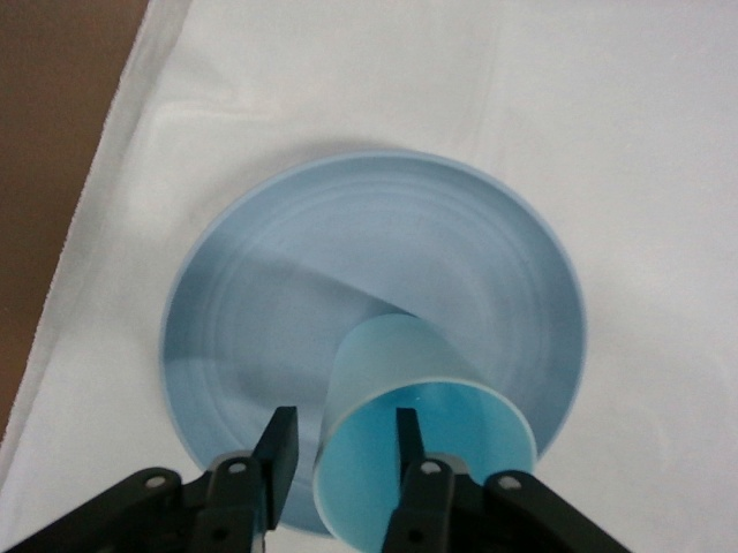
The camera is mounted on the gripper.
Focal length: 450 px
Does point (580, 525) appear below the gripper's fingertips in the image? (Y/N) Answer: Y
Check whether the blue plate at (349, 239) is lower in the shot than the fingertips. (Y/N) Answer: N
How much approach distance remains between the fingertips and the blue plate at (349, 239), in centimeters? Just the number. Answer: 4.6
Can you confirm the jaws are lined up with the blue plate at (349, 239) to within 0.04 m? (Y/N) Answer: N
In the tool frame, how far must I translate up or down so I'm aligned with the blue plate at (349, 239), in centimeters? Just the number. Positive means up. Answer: 7.8
